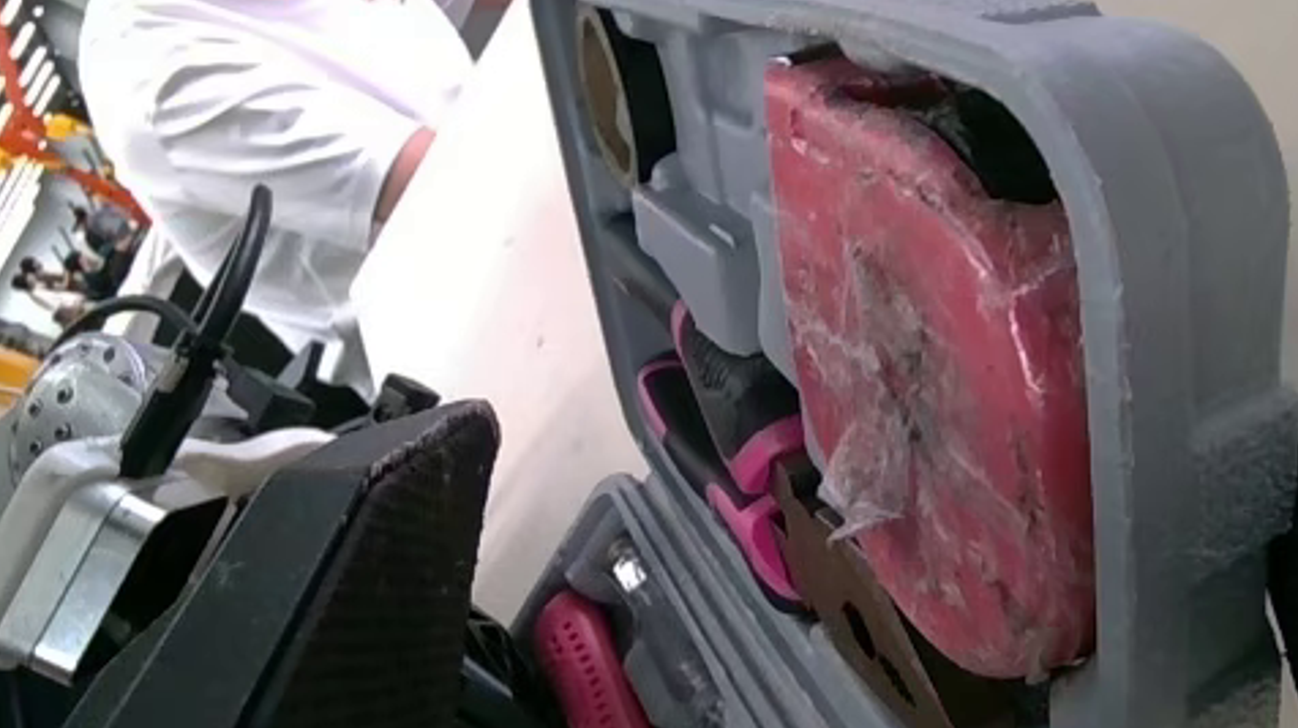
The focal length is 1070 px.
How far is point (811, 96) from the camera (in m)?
0.107
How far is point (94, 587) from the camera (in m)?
0.228
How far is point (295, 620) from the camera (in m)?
0.064
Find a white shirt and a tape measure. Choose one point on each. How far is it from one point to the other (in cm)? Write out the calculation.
White shirt: at (271, 47), depth ≈ 95.6 cm
Tape measure: at (944, 374), depth ≈ 9.1 cm
Offset across the image ≈ 54.5 cm
Depth offset = 95.6 - 9.1 = 86.5 cm
Total distance = √(offset across the image² + depth offset²) = √(54.5² + 86.5²) = 102.2 cm
